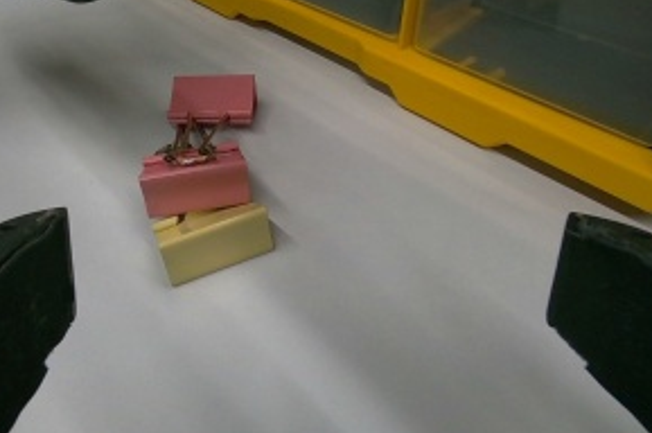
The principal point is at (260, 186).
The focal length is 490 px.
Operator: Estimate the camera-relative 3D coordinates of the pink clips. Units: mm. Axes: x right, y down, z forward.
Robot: -26, -11, 195
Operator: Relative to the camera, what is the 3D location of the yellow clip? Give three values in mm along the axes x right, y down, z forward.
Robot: -17, 20, 181
